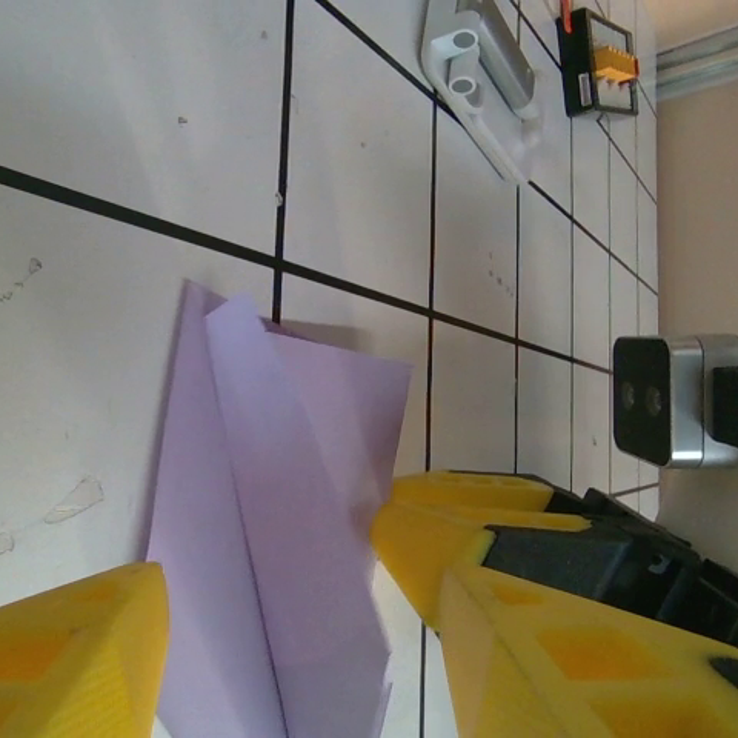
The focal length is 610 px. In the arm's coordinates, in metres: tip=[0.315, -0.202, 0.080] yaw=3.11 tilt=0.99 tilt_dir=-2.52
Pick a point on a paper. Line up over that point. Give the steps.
Paper: pixel (283, 426)
Going straight down, the gripper lands at: (62, 535)
Error right in the picture ≈ 0.062 m
Error up in the picture ≈ 0.024 m
Picture right, in the arm's axes = (cos(yaw), sin(yaw)) = (cos(3.11), sin(3.11)) = (-1.000, 0.032)
Picture up, in the arm's axes = (-sin(yaw), cos(yaw)) = (-0.032, -1.000)
Move = error right × picture right + error up × picture up = 0.062 × (-1.000, 0.032) + 0.024 × (-0.032, -1.000) = (-0.063, -0.022) m
New position = tip + move = (0.315, -0.202) + (-0.063, -0.022) = (0.252, -0.224) m
Length of the move = √((-0.063)² + (-0.022)²) = 0.067 m
Lined up before the move (within 0.02 m)? 0.067 ≥ 0.02, so no
